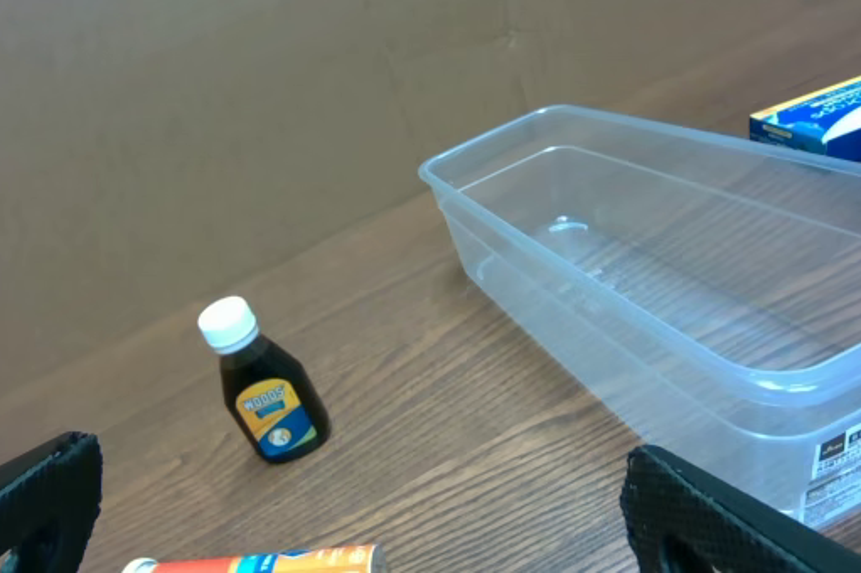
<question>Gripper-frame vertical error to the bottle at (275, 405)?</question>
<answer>14.3 cm down</answer>
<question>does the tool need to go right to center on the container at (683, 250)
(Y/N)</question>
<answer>Y</answer>
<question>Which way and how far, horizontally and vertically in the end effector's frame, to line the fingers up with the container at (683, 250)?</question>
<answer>21.6 cm right and 7.6 cm down</answer>
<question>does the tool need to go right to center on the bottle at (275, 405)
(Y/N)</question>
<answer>N</answer>
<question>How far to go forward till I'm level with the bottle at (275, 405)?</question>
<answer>18.7 cm</answer>
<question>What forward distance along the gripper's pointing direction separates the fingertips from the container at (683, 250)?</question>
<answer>26.4 cm</answer>
